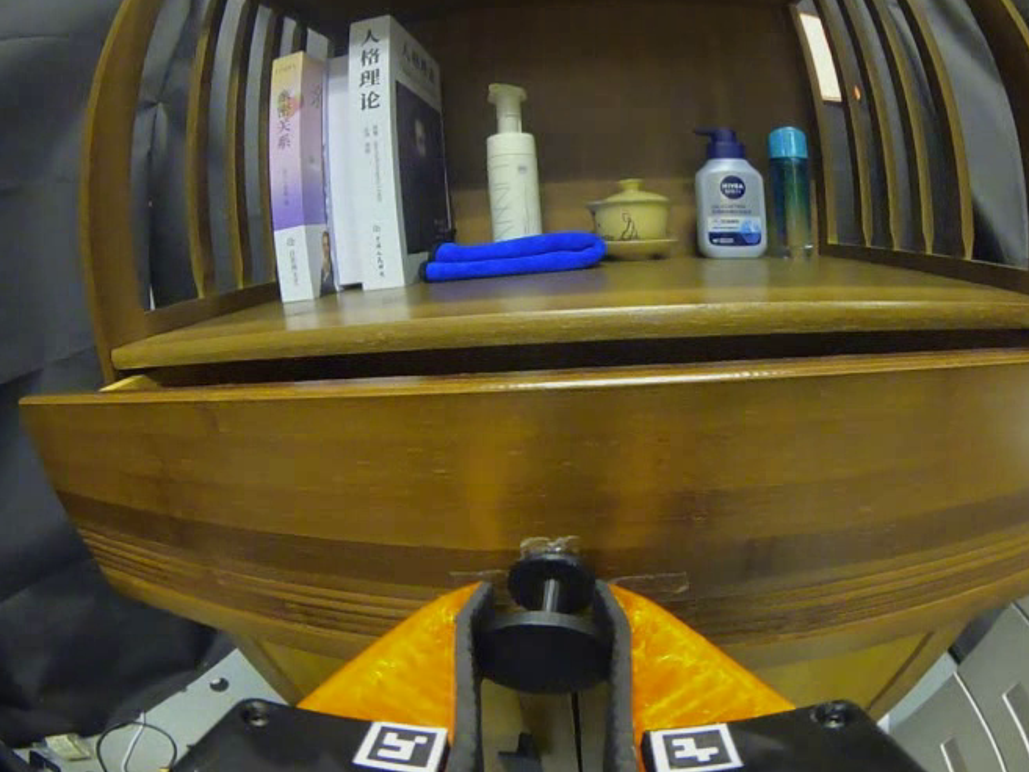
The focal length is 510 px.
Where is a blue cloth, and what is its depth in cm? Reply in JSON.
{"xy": [548, 251], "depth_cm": 36.9}
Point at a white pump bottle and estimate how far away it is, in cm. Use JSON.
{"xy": [514, 146], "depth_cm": 38.9}
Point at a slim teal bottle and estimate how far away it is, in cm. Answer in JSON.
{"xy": [791, 243], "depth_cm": 41.5}
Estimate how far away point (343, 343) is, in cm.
20.1
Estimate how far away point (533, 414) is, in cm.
13.4
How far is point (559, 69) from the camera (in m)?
0.444
